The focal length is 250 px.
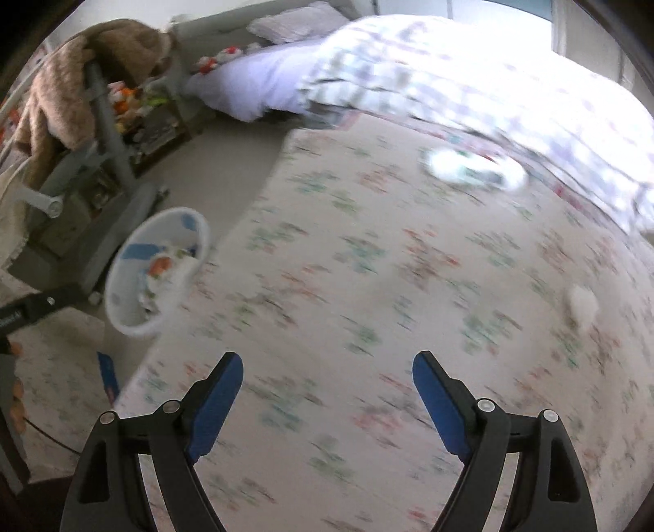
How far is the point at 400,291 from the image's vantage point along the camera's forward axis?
0.591 feet

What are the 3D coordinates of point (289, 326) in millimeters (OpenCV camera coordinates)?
(-29, 28, 180)

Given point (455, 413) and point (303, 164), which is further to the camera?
point (303, 164)

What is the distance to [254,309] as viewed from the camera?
0.191 meters

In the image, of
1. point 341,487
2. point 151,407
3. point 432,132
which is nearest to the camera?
point 341,487

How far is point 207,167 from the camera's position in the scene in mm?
938

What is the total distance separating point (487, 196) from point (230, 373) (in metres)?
0.270

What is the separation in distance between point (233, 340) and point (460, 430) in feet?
0.542

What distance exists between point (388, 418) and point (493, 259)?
152mm

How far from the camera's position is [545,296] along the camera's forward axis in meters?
0.155

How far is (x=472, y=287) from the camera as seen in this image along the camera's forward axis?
171 millimetres

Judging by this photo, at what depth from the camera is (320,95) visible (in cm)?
37.5

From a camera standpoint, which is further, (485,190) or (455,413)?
(485,190)

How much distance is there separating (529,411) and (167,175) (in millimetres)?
1481

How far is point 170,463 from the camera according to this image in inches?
1.71

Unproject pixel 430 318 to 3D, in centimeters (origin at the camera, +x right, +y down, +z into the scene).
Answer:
(7.1, 2.1, 16.7)

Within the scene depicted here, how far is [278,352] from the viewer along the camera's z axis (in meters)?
0.172

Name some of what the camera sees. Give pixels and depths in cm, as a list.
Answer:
- floral mat (388, 287): 18.3 cm
